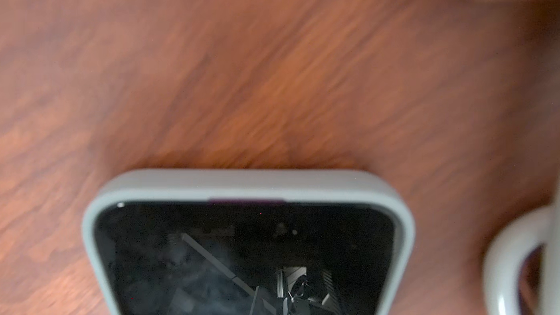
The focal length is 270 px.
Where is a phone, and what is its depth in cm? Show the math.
Pixel: (281, 278)
Edge pixels: (102, 290), (395, 290)
Apparent size = 395 − 102 = 293 px
True size ≈ 7.2 cm
Distance from the camera = focal length × true size / apparent size = 270 × 7.2 / 293 = 6.6 cm
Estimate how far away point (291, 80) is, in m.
0.055
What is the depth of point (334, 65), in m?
0.053
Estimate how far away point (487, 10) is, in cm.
4.8
